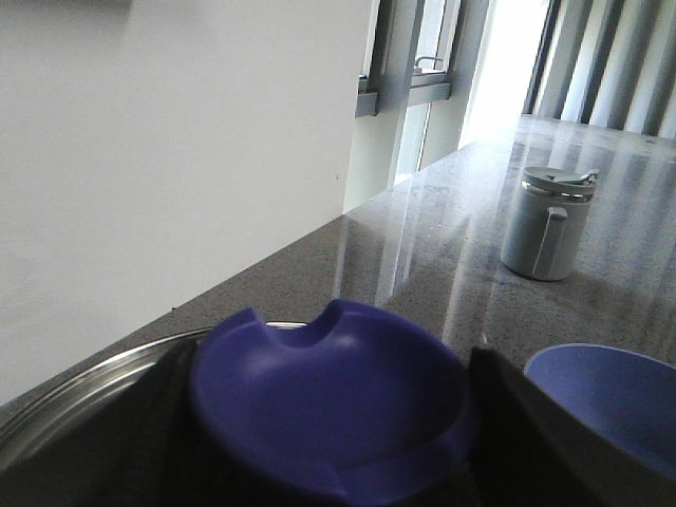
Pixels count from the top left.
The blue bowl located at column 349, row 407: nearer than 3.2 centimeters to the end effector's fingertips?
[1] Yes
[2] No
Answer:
1
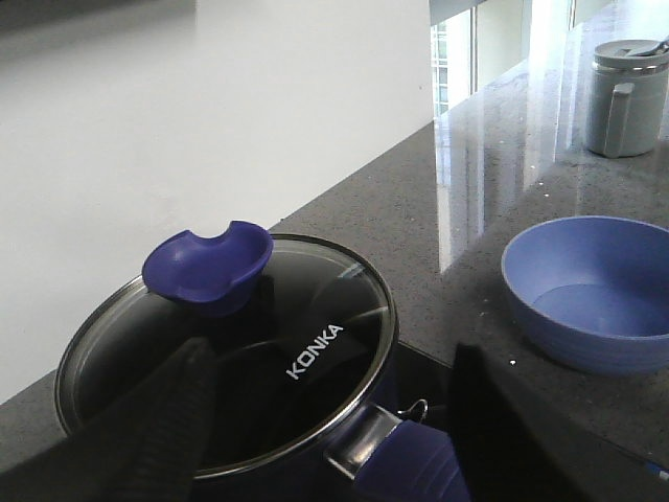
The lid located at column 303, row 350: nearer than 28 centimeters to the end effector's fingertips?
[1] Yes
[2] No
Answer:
1
